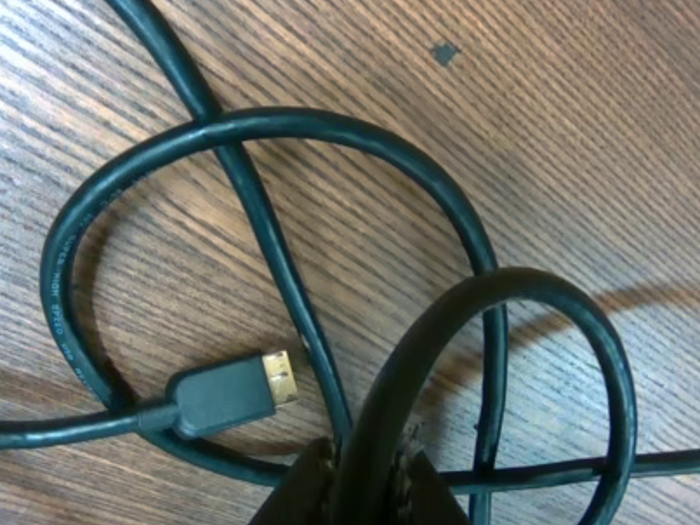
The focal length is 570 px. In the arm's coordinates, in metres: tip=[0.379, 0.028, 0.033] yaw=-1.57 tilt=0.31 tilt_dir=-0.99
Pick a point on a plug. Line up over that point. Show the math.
Plug: pixel (224, 393)
Going straight down, the gripper lands at: (322, 364)
Offset right in the picture: about -0.023 m
Offset up in the picture: about -0.002 m
Picture right, in the arm's axes = (cos(yaw), sin(yaw)) = (cos(-1.57), sin(-1.57)) = (0.001, -1.000)
Picture up, in the arm's axes = (-sin(yaw), cos(yaw)) = (1.000, 0.001)
Move = offset right * picture right + offset up * picture up = -0.023 * (0.001, -1.000) + (-0.002) * (1.000, 0.001) = (-0.002, 0.023) m
New position = tip + move = (0.379, 0.028) + (-0.002, 0.023) = (0.377, 0.051) m
Distance to move = sqrt((-0.002)^2 + 0.023^2) = 0.023 m
Already lined up (within 0.02 m)? 0.023 >= 0.02, so no
